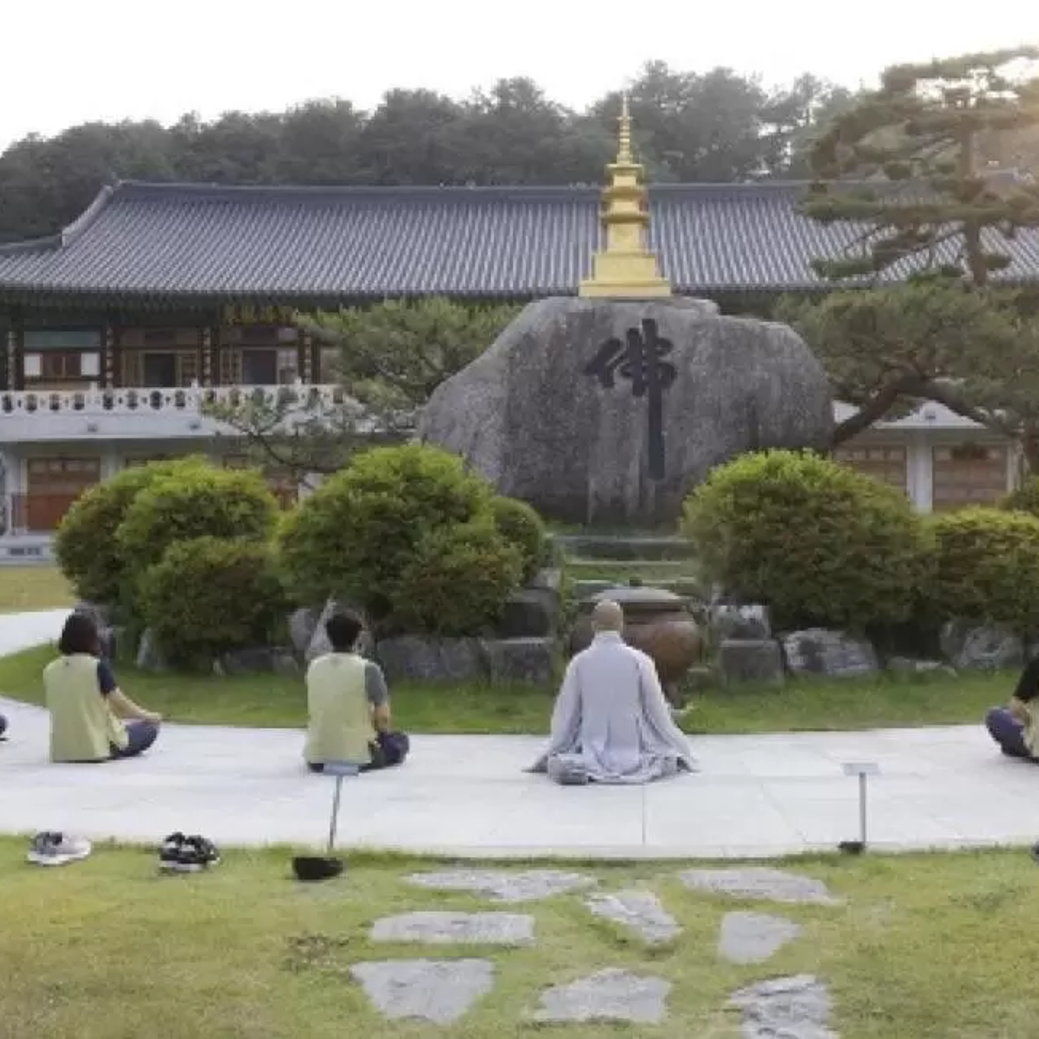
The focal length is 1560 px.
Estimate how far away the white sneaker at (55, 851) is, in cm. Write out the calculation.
Edge pixels: (28, 849), (92, 848)
Real size parallel to the image plane: about 28.1 cm
Apparent size = sqrt((92 - 28)^2 + (849 - 848)^2) = 64 px
Depth = focal length * real size / apparent size = 1560 * 28.1 / 64 = 684.9 cm
